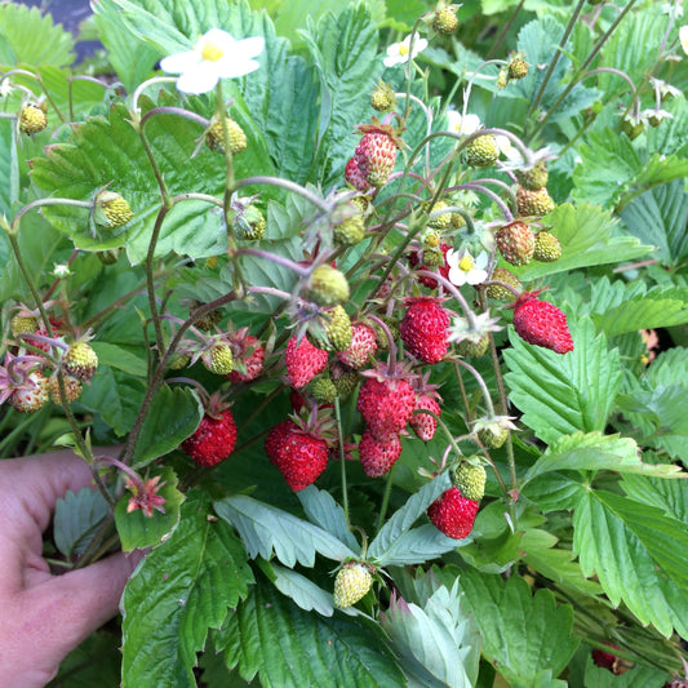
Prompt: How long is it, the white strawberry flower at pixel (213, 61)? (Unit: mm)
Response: 18 mm

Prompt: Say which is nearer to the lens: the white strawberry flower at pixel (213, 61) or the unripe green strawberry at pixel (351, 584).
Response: The white strawberry flower

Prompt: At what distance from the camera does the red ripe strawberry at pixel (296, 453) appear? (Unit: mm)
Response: 236 mm

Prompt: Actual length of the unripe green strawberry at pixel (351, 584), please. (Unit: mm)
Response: 12 mm

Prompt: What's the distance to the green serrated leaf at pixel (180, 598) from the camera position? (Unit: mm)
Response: 246 mm

